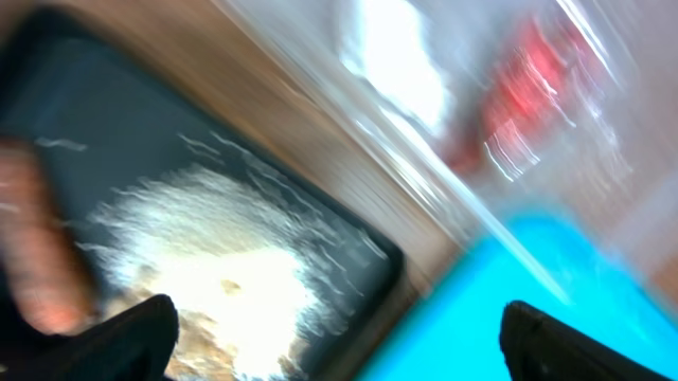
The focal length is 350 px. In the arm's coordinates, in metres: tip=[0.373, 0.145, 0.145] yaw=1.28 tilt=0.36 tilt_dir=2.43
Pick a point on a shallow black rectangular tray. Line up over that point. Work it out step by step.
Shallow black rectangular tray: pixel (83, 96)
Spot straight below the gripper: (306, 212)
Offset right in the image ≈ -0.140 m
Offset up in the image ≈ 0.076 m
Image right, in the arm's axes = (cos(yaw), sin(yaw)) = (cos(1.28), sin(1.28)) = (0.287, 0.958)
Image up, in the arm's axes = (-sin(yaw), cos(yaw)) = (-0.958, 0.287)
Move = offset right * image right + offset up * image up = -0.140 * (0.287, 0.958) + 0.076 * (-0.958, 0.287) = (-0.113, -0.112) m
New position = tip + move = (0.373, 0.145) + (-0.113, -0.112) = (0.260, 0.033) m
Length of the move = sqrt((-0.113)^2 + (-0.112)^2) = 0.159 m
Already lined up (within 0.02 m)? 0.159 >= 0.02, so no
